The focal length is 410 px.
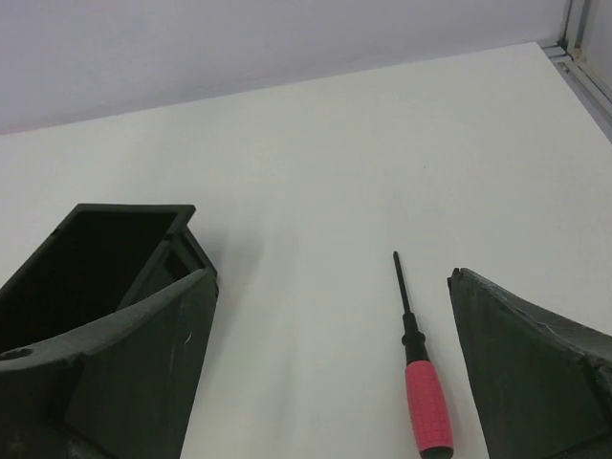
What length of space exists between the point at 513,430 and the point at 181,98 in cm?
63.8

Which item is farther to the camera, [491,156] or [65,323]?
[491,156]

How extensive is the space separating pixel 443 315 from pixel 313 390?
0.357 feet

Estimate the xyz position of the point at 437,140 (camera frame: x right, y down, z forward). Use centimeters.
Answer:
(14.4, -9.8, 44.2)

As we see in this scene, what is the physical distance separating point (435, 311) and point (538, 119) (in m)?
0.27

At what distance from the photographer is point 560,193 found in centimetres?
35.1

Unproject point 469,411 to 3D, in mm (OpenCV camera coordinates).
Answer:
(102, 114, 250)

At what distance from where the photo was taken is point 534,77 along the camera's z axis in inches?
18.93

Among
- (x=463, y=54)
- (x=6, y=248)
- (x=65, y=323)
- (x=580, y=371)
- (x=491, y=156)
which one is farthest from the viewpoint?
(x=463, y=54)

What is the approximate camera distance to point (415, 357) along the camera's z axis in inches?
10.48

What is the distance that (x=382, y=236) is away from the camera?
0.37 m

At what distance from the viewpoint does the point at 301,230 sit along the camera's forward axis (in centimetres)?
39.6

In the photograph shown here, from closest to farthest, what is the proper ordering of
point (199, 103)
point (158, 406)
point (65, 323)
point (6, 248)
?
point (158, 406) → point (65, 323) → point (6, 248) → point (199, 103)

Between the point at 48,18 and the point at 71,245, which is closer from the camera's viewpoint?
the point at 71,245

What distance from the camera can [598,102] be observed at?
449 millimetres

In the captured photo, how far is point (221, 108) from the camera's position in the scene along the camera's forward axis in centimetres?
59.9

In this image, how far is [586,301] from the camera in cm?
27.9

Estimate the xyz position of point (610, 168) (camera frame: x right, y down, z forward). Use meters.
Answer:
(0.280, -0.056, 0.357)

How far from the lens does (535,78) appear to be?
1.567 feet

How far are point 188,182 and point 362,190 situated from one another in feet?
0.69

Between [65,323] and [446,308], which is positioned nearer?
[446,308]

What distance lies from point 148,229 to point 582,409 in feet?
1.09

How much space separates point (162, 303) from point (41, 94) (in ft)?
2.24
